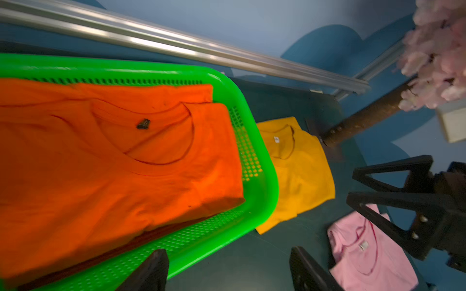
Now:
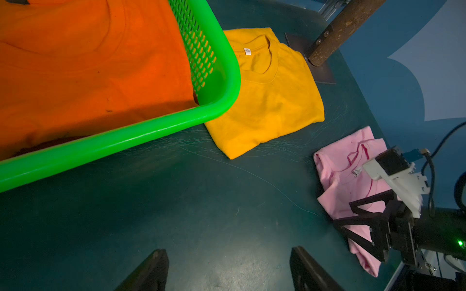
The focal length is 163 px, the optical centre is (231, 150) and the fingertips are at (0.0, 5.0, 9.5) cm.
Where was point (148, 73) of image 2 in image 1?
[213, 174]
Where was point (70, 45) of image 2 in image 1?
[167, 155]
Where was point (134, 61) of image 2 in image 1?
[205, 165]
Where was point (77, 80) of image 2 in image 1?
[171, 182]
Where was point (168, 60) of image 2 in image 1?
[226, 164]
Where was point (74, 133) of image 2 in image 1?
[168, 223]
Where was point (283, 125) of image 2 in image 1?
[301, 204]
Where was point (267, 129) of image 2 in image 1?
[289, 210]
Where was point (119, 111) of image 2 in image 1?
[195, 206]
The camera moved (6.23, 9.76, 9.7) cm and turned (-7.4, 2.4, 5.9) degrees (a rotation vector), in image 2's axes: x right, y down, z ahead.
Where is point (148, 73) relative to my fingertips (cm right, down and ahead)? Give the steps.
Same point in image 1: (213, 174)
Lens distortion: small, but non-square pixels can throw off triangulation
Depth by eye ≈ 20.8 cm
Right of the camera ≈ -10.6 cm
Down from the camera ≈ -9.3 cm
From the fingertips = (right, down, depth) - fingertips = (-10.6, -9.3, 20.8) - (0.0, 5.0, 9.5) = (-10.6, -14.3, 11.3) cm
Would the fingertips close on that exact spot? no
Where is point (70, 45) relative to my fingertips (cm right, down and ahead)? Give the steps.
Same point in image 1: (167, 155)
Lens distortion: small, but non-square pixels can throw off triangulation
Depth by eye ≈ 18.7 cm
Right of the camera ≈ -18.5 cm
Down from the camera ≈ -11.4 cm
From the fingertips = (right, down, depth) - fingertips = (-18.5, -11.4, 18.7) - (0.0, 5.0, 9.5) = (-18.5, -16.4, 9.2) cm
Would the fingertips close on that exact spot? no
